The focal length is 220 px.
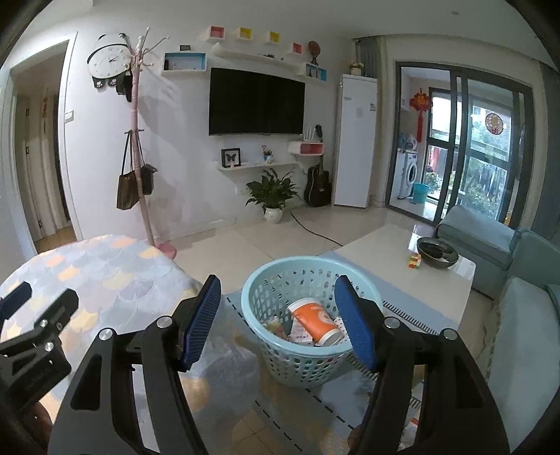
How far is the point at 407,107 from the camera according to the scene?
3.074 meters

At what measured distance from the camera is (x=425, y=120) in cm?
306.3

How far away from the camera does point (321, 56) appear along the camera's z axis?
2.046 meters

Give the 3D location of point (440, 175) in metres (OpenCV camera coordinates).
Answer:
(2.999, -0.968, 3.122)

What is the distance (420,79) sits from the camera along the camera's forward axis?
268.1 cm

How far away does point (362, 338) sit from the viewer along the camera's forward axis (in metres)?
0.074

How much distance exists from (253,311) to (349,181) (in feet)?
8.248

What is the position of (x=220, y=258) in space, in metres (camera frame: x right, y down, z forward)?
(-0.462, 0.243, 1.630)

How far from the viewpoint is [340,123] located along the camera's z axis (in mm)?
2338

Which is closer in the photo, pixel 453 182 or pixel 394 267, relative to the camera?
pixel 394 267

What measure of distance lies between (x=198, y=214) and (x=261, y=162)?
2.606 ft

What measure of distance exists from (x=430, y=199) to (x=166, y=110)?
4.166 metres

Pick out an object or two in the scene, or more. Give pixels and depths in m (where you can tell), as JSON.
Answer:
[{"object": "pink coat stand", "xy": [134, 99], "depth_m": 1.049}, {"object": "dark bowl", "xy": [438, 252], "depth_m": 0.921}, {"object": "blue sofa", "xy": [518, 315]}, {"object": "light blue perforated basket", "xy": [277, 354]}, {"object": "small cube", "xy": [415, 262], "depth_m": 0.884}, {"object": "white coffee table", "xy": [392, 266], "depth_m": 0.902}]

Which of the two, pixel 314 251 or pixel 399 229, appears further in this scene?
pixel 314 251

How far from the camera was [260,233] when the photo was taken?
2015 mm

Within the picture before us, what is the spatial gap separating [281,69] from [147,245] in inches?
89.39

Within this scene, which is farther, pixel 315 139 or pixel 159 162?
pixel 315 139

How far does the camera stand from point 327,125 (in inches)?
99.50
